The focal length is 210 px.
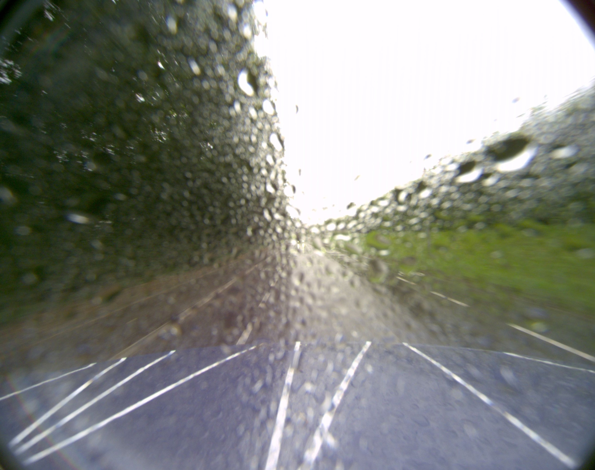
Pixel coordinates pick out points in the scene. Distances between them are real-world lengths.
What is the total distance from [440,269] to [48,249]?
34.2ft

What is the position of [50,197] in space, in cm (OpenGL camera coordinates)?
(-446, 72, -376)

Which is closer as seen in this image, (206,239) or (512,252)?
(512,252)

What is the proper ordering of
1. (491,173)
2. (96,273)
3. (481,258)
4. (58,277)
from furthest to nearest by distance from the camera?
(491,173)
(481,258)
(96,273)
(58,277)

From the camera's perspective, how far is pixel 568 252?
5242 mm

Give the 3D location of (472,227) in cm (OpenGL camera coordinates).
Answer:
(853, 47, -1022)

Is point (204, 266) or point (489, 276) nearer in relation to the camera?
point (489, 276)

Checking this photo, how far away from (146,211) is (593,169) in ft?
40.0

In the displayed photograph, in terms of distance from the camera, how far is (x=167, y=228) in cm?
745

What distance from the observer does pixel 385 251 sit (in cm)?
1367

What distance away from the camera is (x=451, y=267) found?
7.17m

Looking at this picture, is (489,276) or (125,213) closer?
(125,213)

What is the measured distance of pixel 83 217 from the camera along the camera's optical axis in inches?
175

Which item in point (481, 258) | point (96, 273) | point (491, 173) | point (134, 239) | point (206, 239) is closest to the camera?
point (96, 273)

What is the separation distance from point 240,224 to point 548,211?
48.6 feet

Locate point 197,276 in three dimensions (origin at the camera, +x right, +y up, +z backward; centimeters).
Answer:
(-417, -162, -860)

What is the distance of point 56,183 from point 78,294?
2.95m

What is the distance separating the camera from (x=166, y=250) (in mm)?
8062

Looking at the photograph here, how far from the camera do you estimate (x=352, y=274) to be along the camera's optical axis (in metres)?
8.57

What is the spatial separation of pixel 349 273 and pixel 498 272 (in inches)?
181

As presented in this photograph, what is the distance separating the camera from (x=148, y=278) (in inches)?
272

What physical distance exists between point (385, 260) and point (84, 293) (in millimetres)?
11827

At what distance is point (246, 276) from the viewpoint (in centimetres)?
898
